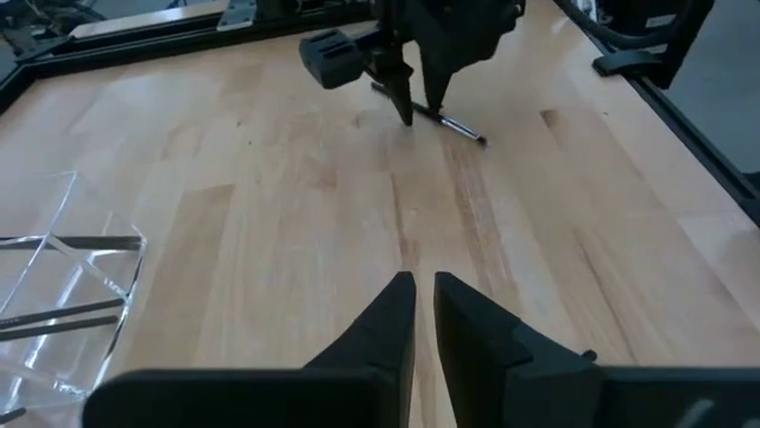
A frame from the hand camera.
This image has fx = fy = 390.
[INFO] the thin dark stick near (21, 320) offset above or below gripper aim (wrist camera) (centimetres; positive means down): +7.9
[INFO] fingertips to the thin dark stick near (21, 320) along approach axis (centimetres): 9.6
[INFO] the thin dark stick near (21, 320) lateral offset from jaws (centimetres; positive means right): -22.6
